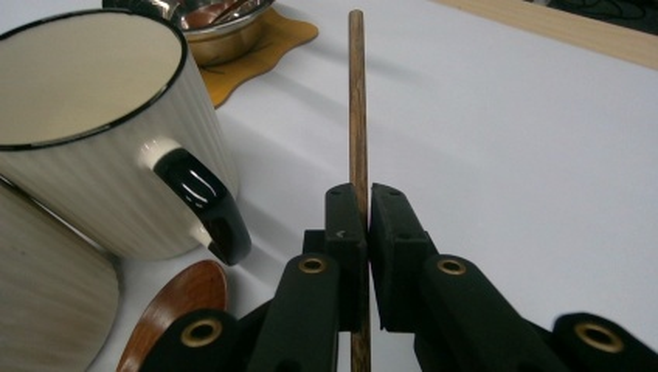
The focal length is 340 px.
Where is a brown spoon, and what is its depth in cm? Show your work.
Position in the image: (194, 290)
Endpoints: (128, 342), (224, 276)
Apparent span = sqrt((224 - 128)**2 + (342 - 276)**2) = 116 px
Physical span ~ 5.2 cm
Distance from the camera = focal length * physical span / apparent span = 340 * 5.2 / 116 = 15.2 cm
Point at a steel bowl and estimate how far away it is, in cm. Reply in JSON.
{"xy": [221, 41], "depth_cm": 24.9}
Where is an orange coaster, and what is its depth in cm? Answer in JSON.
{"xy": [286, 33], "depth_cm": 30.5}
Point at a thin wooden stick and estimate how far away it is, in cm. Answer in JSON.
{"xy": [357, 50], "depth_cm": 13.6}
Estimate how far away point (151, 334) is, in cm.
15.6
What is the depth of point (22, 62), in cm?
14.6
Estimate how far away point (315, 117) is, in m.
0.247
